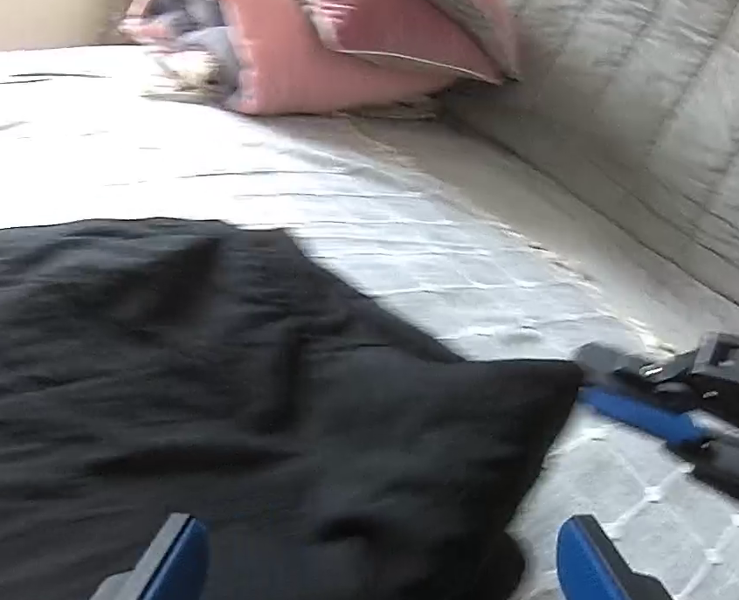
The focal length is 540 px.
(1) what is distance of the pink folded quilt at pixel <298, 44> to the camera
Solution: Depth: 84.2 centimeters.
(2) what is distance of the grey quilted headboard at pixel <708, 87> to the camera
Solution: Depth: 77.0 centimeters.
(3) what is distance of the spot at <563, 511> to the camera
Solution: Depth: 31.5 centimeters.
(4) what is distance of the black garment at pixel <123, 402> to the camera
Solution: Depth: 21.1 centimeters.
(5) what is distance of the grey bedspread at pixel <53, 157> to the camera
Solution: Depth: 57.4 centimeters.
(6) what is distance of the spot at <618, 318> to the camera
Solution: Depth: 60.7 centimeters.
